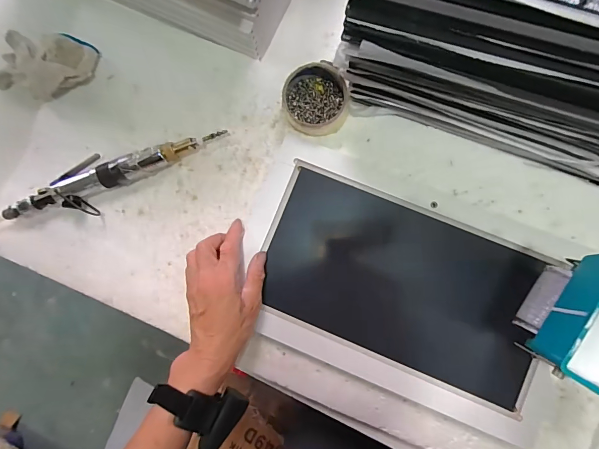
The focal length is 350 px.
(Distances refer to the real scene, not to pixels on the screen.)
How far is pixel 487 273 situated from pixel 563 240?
0.359ft

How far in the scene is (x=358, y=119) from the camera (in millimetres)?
472

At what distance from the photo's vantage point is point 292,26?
1.664 ft

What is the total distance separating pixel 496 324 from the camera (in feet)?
1.35

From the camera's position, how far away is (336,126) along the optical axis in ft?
1.55

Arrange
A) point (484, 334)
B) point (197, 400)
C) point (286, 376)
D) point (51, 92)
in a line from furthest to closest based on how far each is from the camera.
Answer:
1. point (51, 92)
2. point (286, 376)
3. point (484, 334)
4. point (197, 400)

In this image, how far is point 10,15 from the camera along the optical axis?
53.1 cm

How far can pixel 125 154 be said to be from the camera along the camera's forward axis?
0.47 m

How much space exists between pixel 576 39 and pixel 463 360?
345mm

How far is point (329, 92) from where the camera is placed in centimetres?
47.4

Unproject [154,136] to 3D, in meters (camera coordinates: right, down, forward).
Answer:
(-0.203, -0.124, 0.497)

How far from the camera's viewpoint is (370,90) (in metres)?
0.44

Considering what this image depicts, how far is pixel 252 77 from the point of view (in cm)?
49.4

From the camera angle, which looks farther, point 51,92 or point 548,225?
point 51,92

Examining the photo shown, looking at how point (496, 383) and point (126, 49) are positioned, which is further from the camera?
point (126, 49)

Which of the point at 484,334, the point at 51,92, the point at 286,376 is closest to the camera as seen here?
the point at 484,334

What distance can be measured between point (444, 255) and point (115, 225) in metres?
0.45

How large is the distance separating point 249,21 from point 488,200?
380 millimetres

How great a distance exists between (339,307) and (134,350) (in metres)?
1.16

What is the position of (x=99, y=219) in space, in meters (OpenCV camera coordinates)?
(-0.278, -0.007, 0.497)

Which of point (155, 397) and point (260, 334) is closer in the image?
point (155, 397)

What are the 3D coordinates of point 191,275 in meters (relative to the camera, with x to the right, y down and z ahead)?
(-0.133, 0.062, 0.434)

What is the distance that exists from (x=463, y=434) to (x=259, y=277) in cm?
32.2
